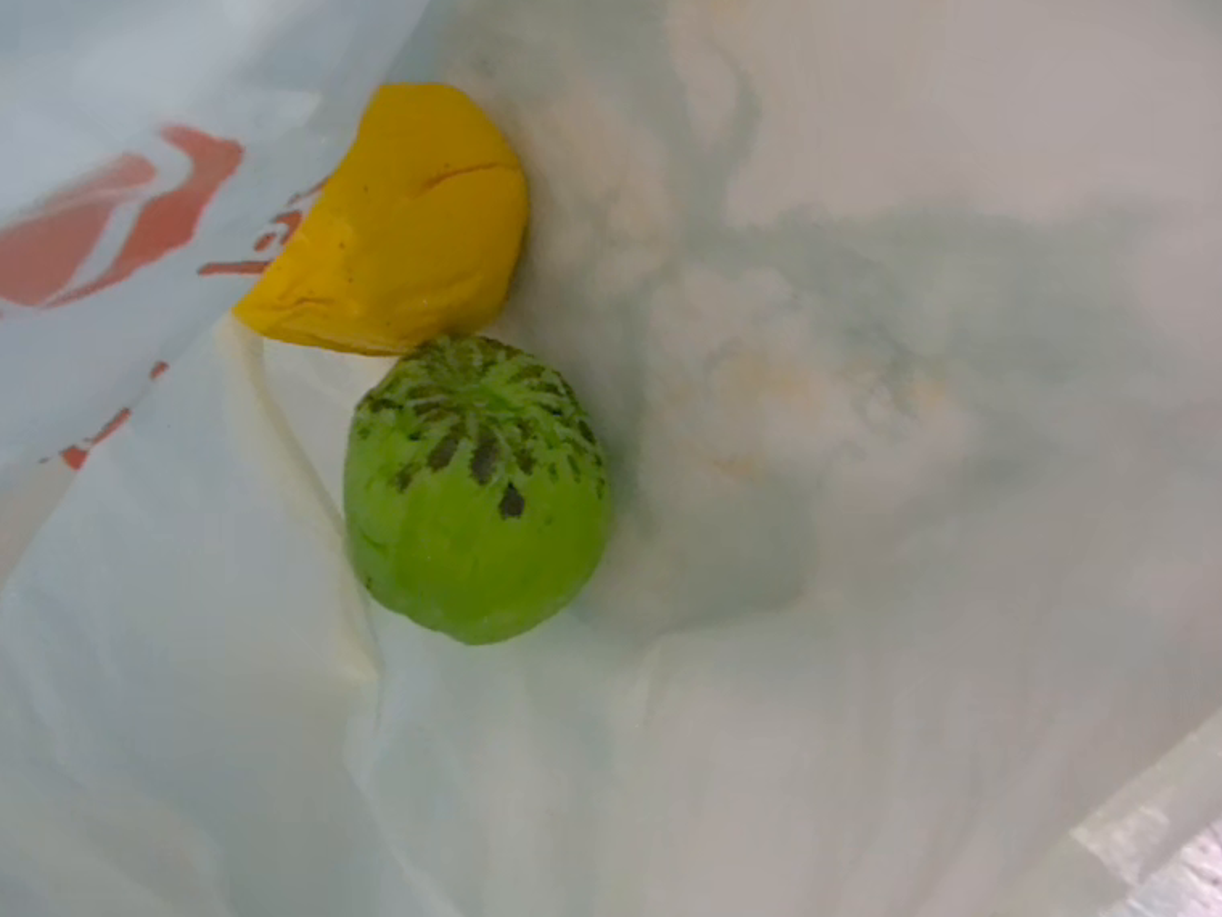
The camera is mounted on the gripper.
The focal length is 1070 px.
Can the camera see the yellow fruit right now?
Answer:
Yep
Where in the image do you see the green fruit, and how far from the camera (in inches)?
Answer:
(476, 488), 9.7 inches
